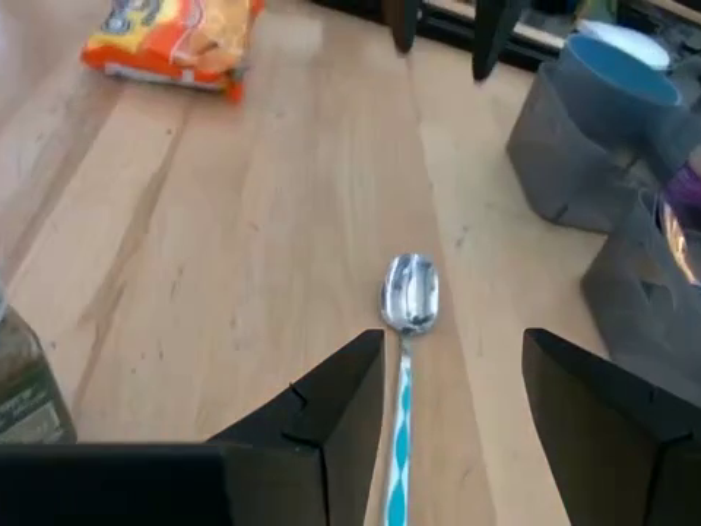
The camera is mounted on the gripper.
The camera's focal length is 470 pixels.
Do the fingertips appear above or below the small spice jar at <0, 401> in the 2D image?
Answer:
above
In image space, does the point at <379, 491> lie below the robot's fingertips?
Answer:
yes
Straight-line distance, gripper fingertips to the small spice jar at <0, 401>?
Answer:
4.9 inches
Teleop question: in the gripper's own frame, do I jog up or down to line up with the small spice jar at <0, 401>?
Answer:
down
